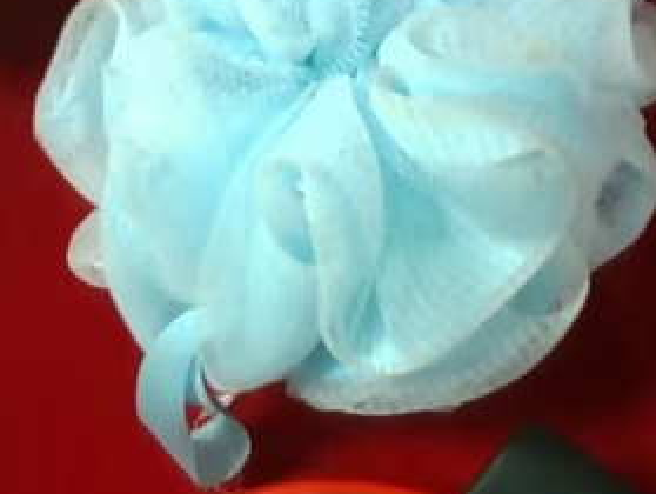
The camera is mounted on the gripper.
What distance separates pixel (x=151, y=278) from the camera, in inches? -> 12.4
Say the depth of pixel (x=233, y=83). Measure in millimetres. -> 285
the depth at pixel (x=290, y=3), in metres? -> 0.284
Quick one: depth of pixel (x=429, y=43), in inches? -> 10.8
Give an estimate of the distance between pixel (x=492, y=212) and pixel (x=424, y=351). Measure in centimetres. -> 3.3
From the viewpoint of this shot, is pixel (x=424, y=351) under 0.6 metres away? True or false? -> true
